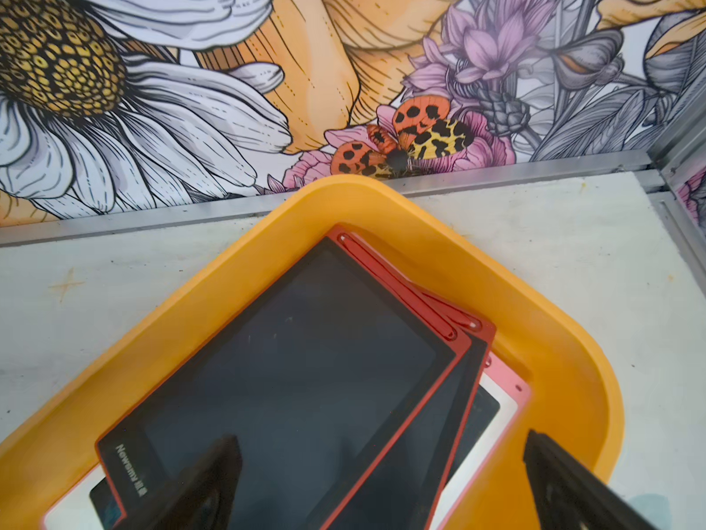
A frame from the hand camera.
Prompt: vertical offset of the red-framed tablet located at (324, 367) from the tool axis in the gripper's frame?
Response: down 71 millimetres

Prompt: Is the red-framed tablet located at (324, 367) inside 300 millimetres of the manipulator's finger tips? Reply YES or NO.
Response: YES

